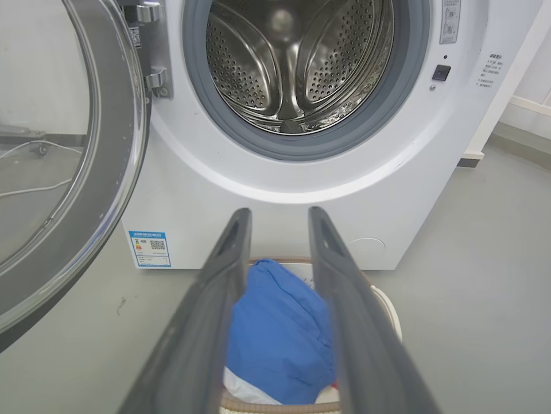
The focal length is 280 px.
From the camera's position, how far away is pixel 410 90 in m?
0.429

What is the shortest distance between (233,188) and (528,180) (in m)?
1.391

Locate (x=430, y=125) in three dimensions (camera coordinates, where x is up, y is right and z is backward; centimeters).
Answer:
(13.9, 26.2, -46.4)

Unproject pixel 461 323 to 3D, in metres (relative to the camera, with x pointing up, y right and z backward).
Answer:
(-0.271, 0.432, -0.638)

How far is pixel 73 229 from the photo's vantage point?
11.35 inches

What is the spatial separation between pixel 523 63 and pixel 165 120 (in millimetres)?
1304

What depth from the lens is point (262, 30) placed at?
0.693 meters

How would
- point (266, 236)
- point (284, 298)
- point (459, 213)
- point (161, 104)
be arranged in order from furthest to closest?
point (459, 213), point (266, 236), point (284, 298), point (161, 104)

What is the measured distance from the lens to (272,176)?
514 millimetres

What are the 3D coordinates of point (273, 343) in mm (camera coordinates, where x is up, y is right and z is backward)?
(-215, -3, -450)

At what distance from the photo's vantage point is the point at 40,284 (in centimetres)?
24.2

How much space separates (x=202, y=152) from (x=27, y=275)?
11.45 inches

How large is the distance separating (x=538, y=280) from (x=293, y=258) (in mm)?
752

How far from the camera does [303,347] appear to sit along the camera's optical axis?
0.454 m

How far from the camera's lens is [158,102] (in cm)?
41.8

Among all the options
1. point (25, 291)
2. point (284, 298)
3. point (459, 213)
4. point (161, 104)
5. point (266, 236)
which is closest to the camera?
point (25, 291)

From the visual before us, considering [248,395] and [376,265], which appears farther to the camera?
[376,265]

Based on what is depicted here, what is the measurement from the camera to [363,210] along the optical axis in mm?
560

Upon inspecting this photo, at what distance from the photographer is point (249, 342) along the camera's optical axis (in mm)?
452

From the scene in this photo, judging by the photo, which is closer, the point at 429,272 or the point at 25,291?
the point at 25,291

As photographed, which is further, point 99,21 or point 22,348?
point 22,348

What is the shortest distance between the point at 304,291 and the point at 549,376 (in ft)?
1.875

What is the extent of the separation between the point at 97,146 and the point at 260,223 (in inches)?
12.55
